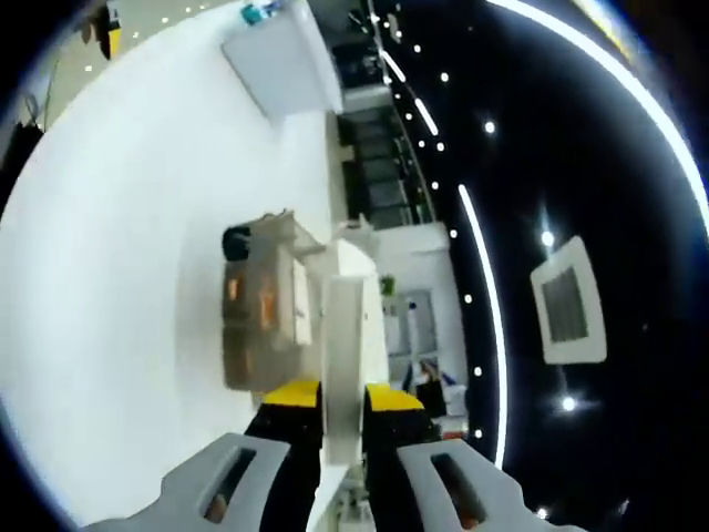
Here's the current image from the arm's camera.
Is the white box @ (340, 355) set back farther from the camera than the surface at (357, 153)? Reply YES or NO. NO
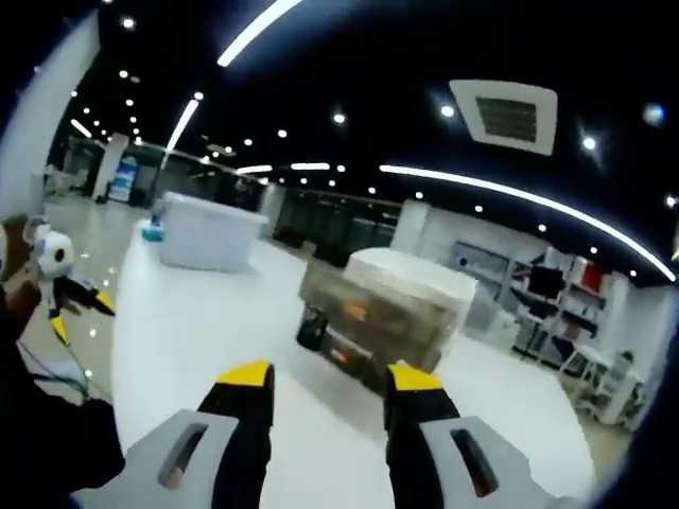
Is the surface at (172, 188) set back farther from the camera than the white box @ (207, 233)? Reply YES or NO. YES
